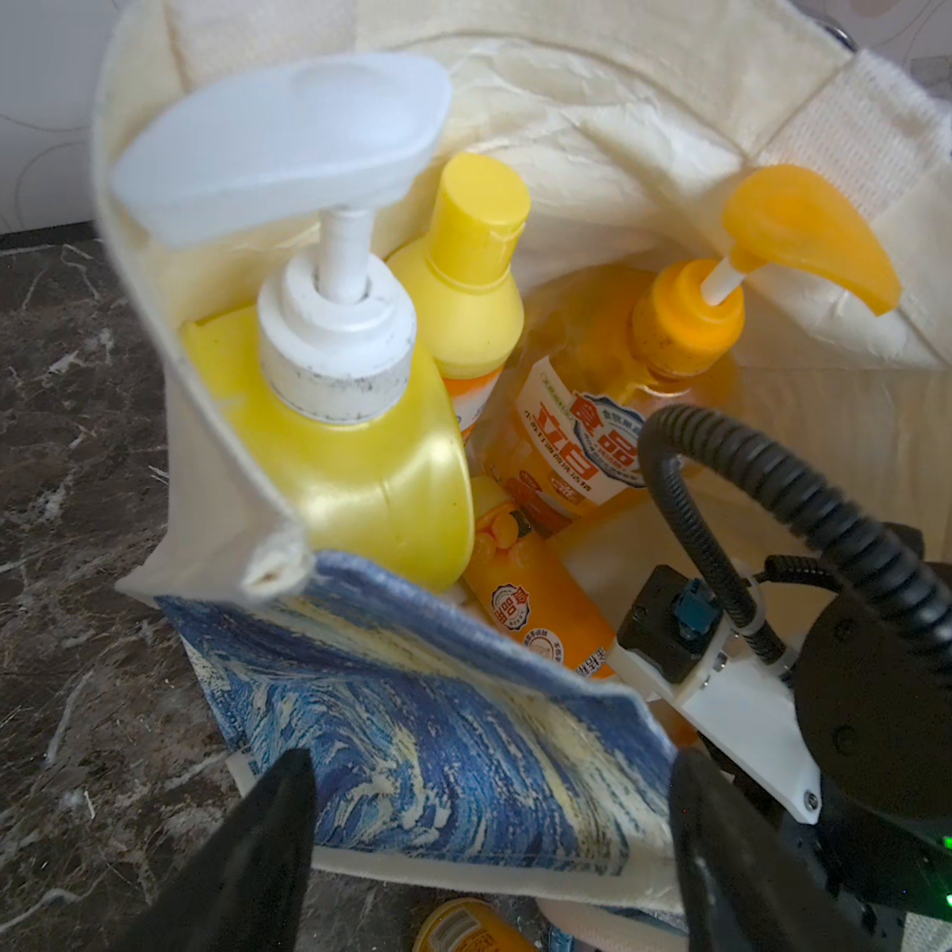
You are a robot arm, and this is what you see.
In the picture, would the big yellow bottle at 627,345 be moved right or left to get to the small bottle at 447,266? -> Left
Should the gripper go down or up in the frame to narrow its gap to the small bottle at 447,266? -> Up
